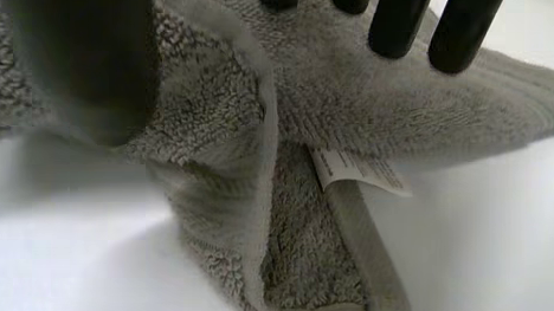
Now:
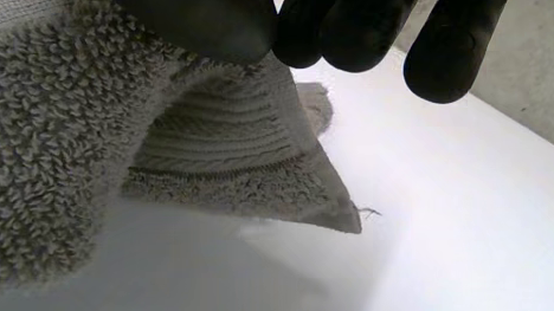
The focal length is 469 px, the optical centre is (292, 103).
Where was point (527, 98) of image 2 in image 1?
out of view
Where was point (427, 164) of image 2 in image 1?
out of view
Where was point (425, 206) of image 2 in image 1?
out of view
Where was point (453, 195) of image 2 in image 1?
out of view
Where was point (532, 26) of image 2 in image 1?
out of view
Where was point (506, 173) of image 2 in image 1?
out of view
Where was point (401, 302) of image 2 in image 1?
out of view
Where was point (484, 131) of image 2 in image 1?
out of view
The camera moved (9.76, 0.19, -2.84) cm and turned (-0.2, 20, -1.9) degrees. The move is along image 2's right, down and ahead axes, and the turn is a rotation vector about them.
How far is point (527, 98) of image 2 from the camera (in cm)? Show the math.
Match in image 1: out of view, so can't triangulate
Depth by eye ≈ 60.3 cm
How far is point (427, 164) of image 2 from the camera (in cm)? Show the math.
Match in image 1: out of view, so can't triangulate
Depth by eye ≈ 40.2 cm
